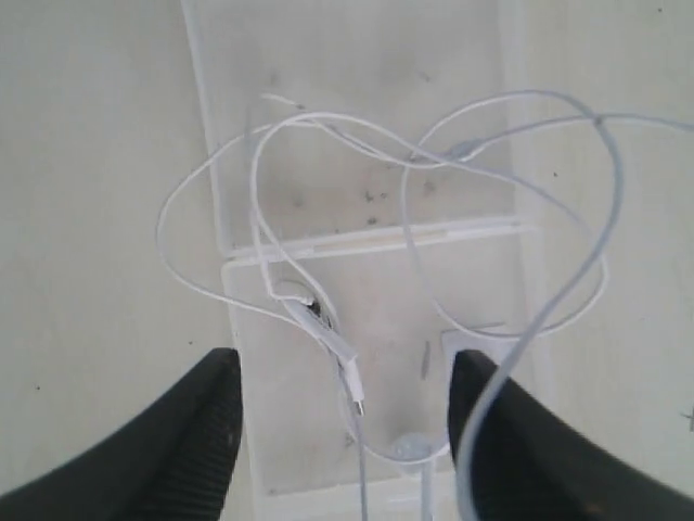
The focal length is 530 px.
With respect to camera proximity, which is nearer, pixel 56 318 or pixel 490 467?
pixel 490 467

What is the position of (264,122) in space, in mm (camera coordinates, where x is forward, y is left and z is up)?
(192, 29, 42)

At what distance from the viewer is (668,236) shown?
0.663 feet

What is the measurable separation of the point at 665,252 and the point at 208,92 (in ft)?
0.584

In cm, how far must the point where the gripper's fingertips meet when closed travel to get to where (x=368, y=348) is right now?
7.9

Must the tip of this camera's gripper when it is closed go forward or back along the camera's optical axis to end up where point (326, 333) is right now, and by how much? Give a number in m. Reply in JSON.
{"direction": "forward", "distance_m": 0.077}

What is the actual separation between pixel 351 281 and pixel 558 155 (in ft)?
0.293

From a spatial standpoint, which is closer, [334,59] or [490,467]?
[490,467]

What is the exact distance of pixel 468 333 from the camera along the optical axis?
20.0 centimetres

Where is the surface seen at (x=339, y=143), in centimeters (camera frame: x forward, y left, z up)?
(19.4, 0.2, 3.5)

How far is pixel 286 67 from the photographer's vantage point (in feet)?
0.627

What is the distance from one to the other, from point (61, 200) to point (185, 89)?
5.9 cm

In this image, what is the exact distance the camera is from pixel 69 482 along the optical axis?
6.8 cm

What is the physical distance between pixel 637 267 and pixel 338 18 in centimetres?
14.3

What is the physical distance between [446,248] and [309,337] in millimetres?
60

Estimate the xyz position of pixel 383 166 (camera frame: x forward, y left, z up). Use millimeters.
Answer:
(195, -14, 27)

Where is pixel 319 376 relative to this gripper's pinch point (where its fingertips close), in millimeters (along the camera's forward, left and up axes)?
(78, 9, -19)

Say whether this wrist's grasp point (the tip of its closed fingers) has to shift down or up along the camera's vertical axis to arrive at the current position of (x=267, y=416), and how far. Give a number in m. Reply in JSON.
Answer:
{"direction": "down", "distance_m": 0.033}

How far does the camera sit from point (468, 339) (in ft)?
0.657

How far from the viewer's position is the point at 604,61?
0.647 ft

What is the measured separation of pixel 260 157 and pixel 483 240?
0.087 metres

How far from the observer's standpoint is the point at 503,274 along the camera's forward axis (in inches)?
7.84

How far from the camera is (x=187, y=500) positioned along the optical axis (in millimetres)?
83

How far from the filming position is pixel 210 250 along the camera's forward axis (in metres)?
0.194

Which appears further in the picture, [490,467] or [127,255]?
[127,255]
